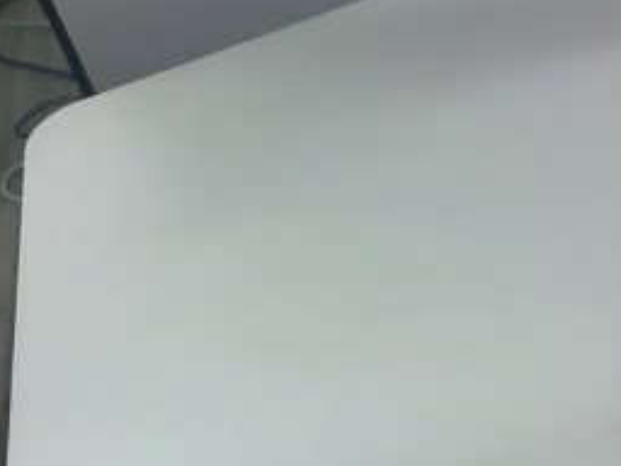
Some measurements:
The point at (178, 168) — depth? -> I'd say 70 cm.
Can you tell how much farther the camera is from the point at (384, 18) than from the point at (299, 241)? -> Estimated 12 cm.
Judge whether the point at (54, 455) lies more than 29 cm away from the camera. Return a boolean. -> True
